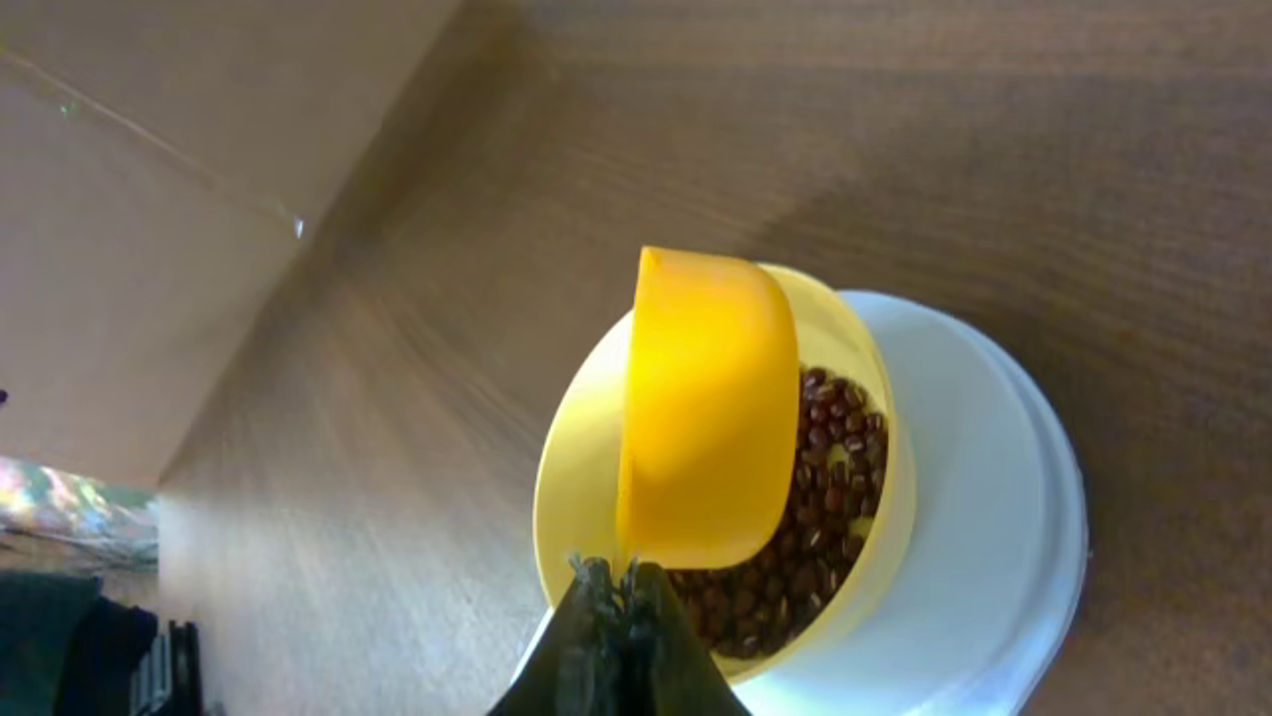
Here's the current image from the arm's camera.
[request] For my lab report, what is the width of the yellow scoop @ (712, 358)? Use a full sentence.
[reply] The yellow scoop @ (712, 358) measures 3.0 centimetres across.
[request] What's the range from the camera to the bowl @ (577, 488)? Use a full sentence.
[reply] The bowl @ (577, 488) is at a depth of 21.9 centimetres.
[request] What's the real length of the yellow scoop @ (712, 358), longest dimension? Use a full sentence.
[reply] From one end to the other, the yellow scoop @ (712, 358) is roughly 5.8 centimetres.
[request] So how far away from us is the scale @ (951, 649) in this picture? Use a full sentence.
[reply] The range from the camera to the scale @ (951, 649) is 16.1 centimetres.
